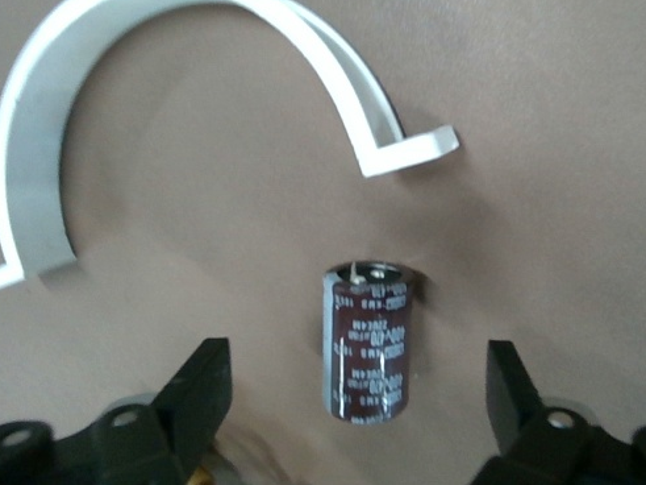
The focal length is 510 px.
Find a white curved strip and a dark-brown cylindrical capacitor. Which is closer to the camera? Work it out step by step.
White curved strip: pixel (80, 41), depth ≈ 18.9 cm
Dark-brown cylindrical capacitor: pixel (367, 342), depth ≈ 16.1 cm
Compare the depths: 16.1 < 18.9
Answer: dark-brown cylindrical capacitor
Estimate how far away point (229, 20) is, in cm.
18.7
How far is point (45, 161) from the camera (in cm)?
20.8
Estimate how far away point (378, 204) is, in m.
0.18
